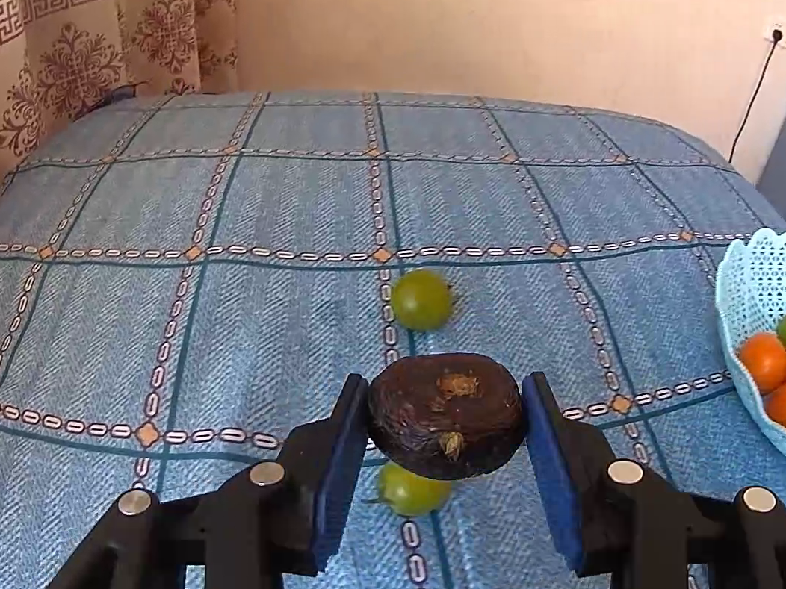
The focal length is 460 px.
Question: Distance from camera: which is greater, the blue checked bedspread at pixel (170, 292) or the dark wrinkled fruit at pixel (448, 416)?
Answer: blue checked bedspread

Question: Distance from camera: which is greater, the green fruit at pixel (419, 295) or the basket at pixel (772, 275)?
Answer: basket

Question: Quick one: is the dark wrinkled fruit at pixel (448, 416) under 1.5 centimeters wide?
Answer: No

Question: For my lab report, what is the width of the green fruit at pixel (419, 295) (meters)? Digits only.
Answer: 0.033

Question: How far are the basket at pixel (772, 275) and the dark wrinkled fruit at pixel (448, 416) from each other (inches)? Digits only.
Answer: 12.7

